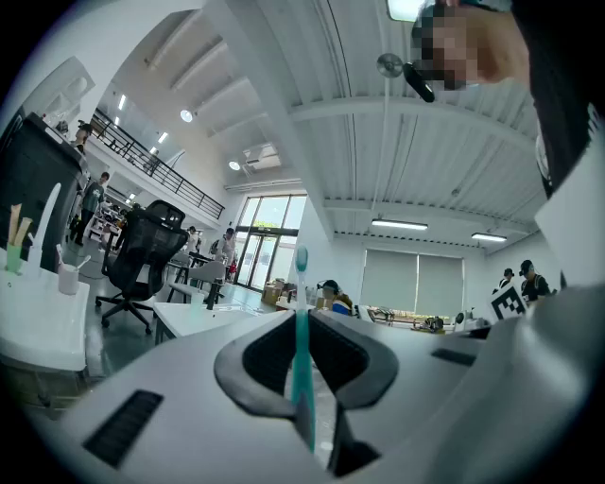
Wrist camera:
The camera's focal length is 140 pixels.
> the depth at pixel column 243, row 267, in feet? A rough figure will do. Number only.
18
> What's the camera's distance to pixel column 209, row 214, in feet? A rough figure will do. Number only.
19
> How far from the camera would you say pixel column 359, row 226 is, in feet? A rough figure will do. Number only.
13
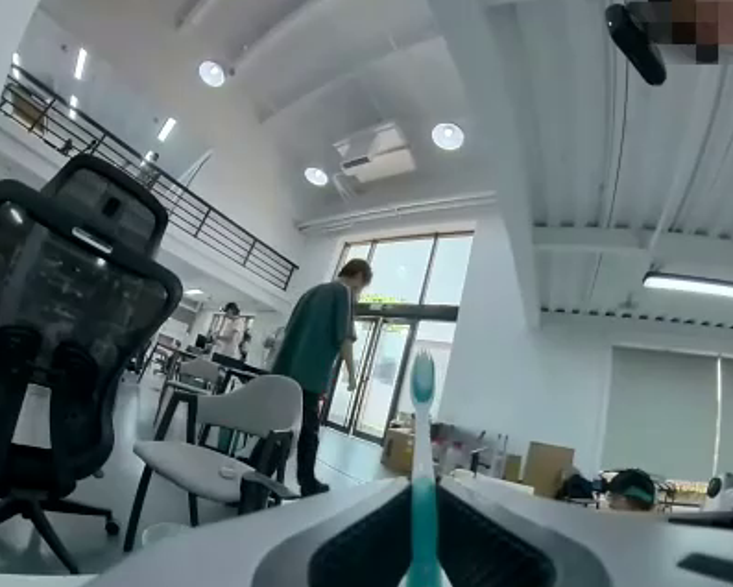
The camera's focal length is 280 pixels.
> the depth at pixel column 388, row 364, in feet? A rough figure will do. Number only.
16
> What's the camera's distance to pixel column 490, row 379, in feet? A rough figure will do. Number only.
12
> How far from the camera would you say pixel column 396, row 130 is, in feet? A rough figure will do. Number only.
15
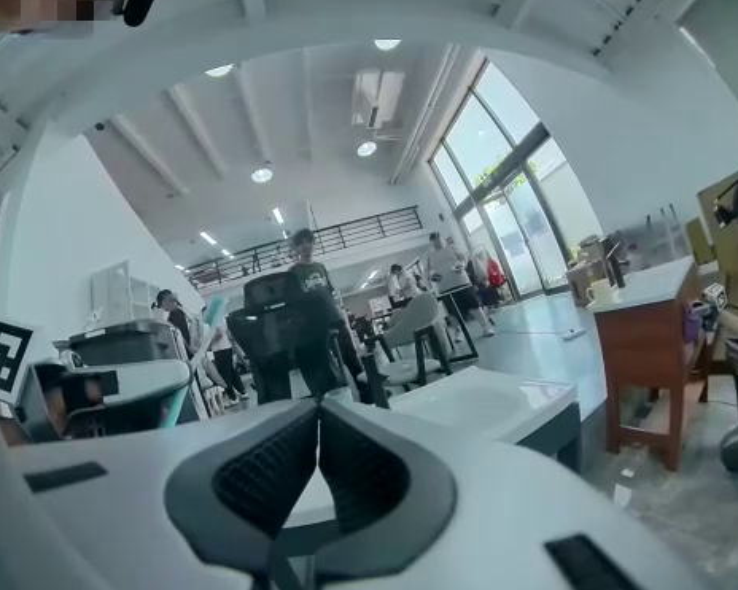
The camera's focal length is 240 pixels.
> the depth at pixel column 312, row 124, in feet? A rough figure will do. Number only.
16
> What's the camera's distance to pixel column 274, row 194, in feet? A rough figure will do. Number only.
19
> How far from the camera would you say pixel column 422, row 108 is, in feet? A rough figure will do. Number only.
14
